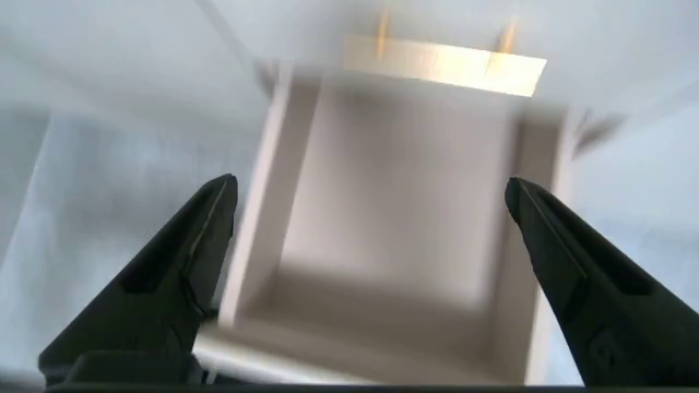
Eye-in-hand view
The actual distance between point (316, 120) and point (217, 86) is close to 20cm.
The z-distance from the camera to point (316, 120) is 55cm.
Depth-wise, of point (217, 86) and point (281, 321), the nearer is point (217, 86).
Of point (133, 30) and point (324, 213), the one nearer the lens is point (133, 30).
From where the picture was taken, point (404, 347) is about 49cm away.
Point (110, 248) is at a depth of 97cm.
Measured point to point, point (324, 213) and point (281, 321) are 17cm apart.
